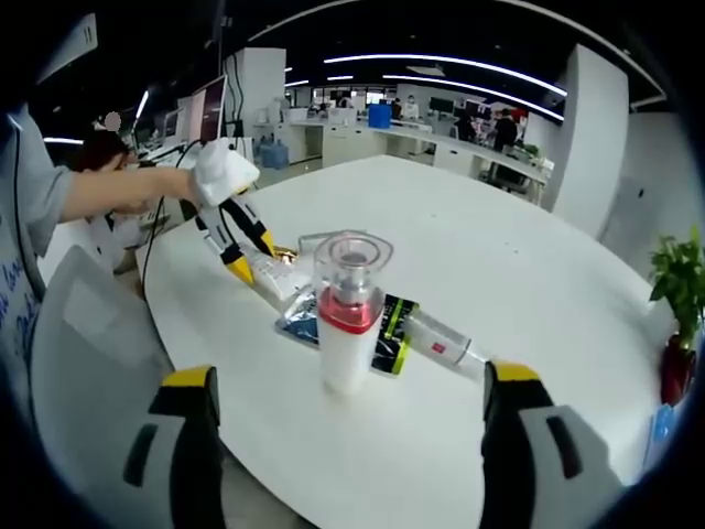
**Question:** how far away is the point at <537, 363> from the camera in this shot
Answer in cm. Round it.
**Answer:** Roughly 22 cm from the viewpoint.

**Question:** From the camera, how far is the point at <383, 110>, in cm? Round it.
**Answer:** Maybe 237 cm.

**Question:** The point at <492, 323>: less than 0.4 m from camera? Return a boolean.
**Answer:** True

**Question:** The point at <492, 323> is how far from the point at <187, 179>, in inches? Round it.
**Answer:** Around 19 in.

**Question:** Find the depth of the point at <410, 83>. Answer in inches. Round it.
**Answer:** Estimated at 169 in.

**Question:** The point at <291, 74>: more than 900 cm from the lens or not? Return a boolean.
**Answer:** False

